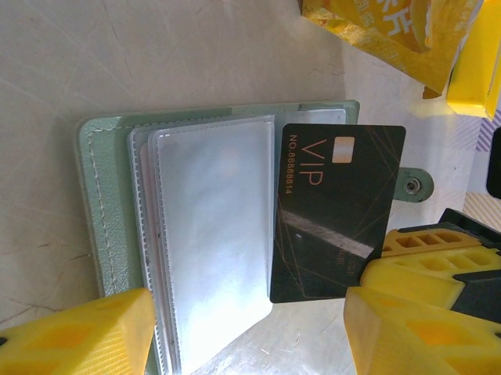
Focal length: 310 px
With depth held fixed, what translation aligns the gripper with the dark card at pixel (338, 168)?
Go 1.5 inches to the right and 0.9 inches up.
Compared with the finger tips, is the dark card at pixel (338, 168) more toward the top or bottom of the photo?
The dark card at pixel (338, 168) is nearer the top of the photo than the finger tips.
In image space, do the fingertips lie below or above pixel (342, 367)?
The fingertips appear above pixel (342, 367) in the image.
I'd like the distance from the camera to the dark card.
The camera is 5.1 inches from the dark card.
